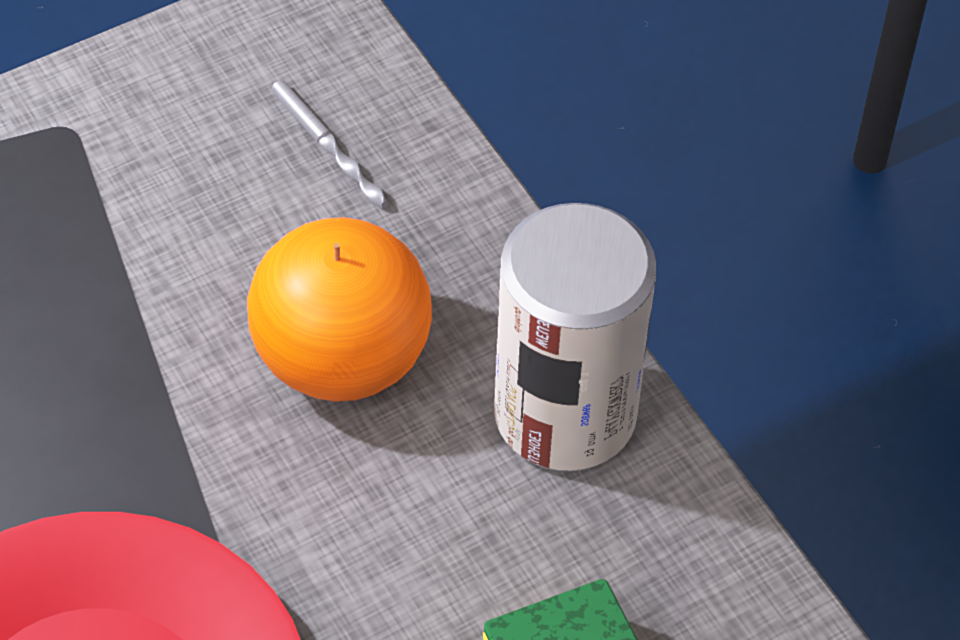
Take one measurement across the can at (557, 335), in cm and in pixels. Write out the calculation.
Actual span ≈ 6.4 cm
Opposite edges: (498, 333), (646, 340)
Apparent span = √((646 − 498)² + (340 − 333)²) = 148 px
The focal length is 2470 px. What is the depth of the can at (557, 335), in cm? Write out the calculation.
Distance = focal length × actual span ÷ apparent span = 2470 × 6.4 ÷ 148 = 106.8 cm
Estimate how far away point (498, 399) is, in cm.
111.8
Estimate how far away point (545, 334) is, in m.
1.039
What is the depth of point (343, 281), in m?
1.093
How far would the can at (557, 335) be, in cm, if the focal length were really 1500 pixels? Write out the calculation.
Distance = focal length × actual span ÷ apparent span = 1500 × 6.4 ÷ 148 = 64.9 cm
